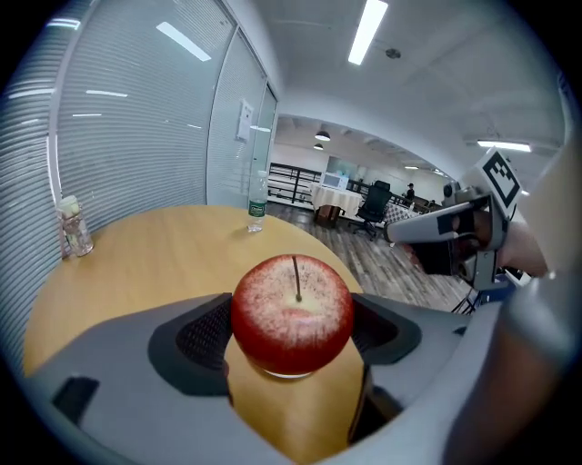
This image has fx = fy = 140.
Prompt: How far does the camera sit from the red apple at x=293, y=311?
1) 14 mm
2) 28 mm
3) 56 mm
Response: 3

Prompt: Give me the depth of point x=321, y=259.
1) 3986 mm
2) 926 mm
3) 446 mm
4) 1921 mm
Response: 3

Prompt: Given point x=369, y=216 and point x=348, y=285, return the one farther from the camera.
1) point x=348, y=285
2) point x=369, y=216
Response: 2

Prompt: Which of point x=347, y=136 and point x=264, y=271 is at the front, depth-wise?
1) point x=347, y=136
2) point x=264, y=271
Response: 2

